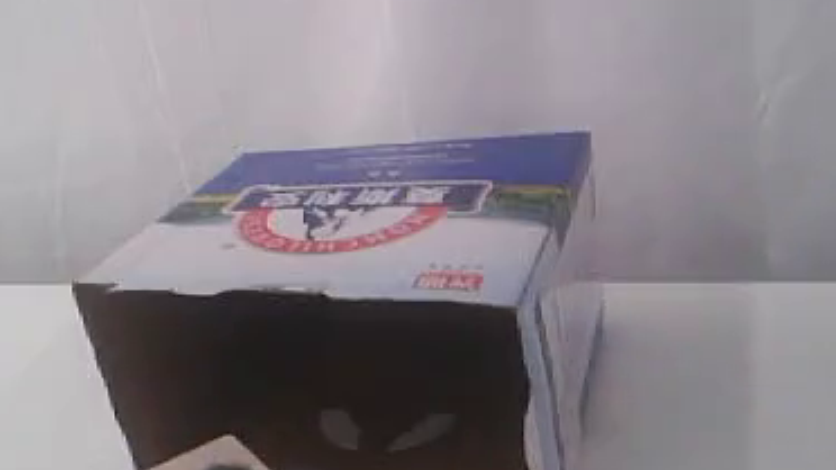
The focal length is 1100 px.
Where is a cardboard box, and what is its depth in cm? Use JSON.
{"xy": [380, 311], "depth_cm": 51.2}
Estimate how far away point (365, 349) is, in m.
0.525
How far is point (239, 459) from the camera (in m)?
0.545
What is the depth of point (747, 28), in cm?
72.5
